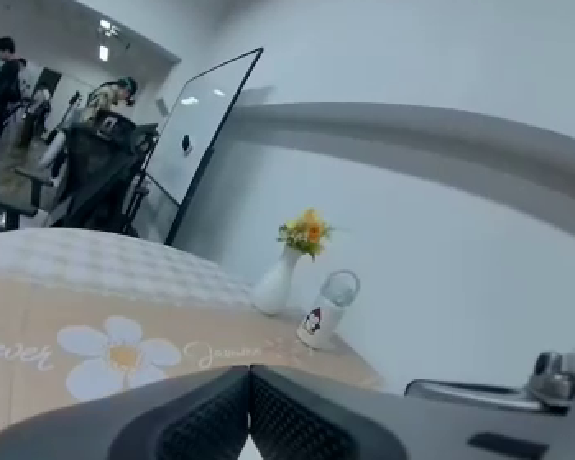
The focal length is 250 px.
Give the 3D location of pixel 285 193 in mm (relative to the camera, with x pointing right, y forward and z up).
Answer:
(-9, 1129, 168)

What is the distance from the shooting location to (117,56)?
102.77 inches

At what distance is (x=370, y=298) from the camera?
0.748 meters

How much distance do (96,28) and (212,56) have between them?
214.7 centimetres

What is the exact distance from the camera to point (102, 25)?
2.271 meters

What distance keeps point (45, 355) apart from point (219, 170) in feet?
5.008

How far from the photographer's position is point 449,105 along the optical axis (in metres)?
0.605

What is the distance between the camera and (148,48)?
2.196 meters

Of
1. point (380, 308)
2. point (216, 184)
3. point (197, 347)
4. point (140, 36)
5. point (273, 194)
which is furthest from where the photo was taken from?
point (140, 36)

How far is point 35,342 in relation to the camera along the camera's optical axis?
187 millimetres

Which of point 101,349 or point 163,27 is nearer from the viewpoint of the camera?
point 101,349

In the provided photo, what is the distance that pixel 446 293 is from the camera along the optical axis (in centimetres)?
62.2

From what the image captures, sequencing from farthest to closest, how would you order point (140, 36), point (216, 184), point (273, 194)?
1. point (140, 36)
2. point (216, 184)
3. point (273, 194)

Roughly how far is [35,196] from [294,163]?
146.4 cm

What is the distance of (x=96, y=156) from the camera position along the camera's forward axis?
1.123 meters

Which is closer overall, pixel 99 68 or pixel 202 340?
pixel 202 340

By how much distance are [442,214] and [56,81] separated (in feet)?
14.216

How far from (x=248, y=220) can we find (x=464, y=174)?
3.020 feet

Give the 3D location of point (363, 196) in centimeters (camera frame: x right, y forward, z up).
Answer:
(26.8, 87.0, 11.8)

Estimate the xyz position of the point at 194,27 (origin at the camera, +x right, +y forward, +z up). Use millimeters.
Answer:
(-964, 2268, 2353)

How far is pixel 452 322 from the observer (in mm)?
587

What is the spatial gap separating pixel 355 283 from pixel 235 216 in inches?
34.30
